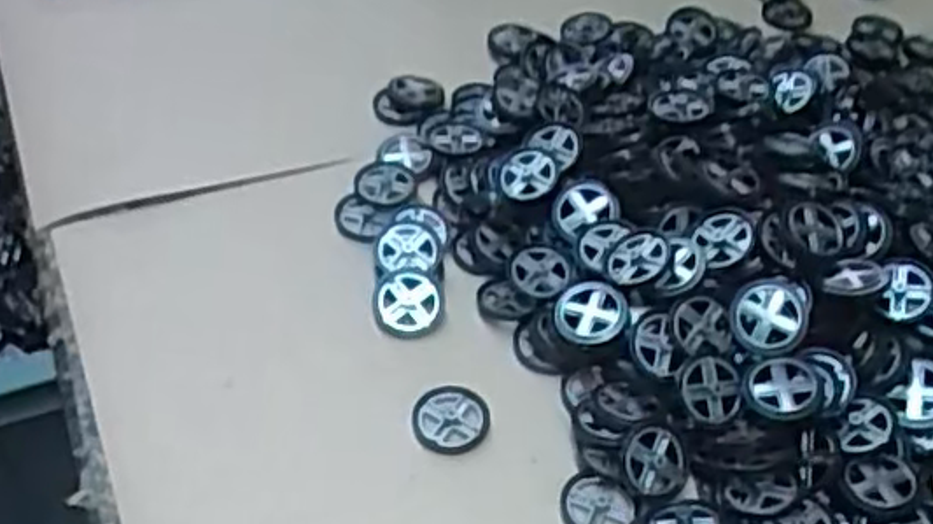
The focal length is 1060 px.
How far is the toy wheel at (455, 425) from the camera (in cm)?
38.6
